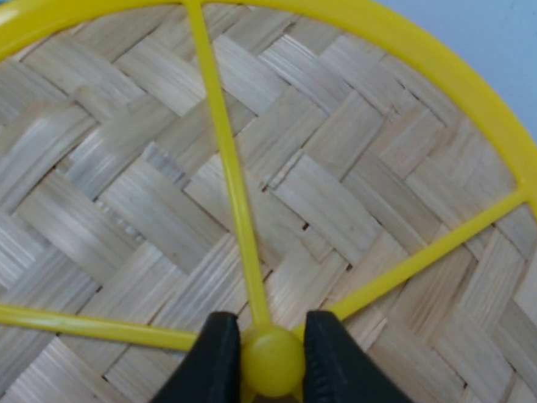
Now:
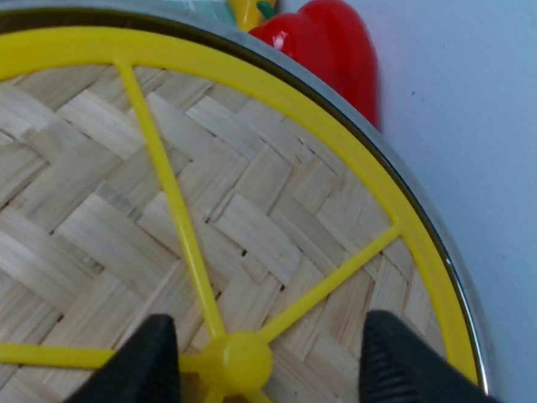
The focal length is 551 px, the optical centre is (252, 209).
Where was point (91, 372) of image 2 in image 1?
on the gripper
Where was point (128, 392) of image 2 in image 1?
on the gripper
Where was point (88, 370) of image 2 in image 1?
on the gripper
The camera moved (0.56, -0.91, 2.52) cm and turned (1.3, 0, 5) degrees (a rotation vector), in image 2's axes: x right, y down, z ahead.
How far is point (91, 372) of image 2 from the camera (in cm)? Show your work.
Match in image 1: it moves with the camera, so can't triangulate
Depth ≈ 9.0 cm
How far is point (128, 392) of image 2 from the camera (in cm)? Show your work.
Match in image 1: it moves with the camera, so can't triangulate
Depth ≈ 9.6 cm
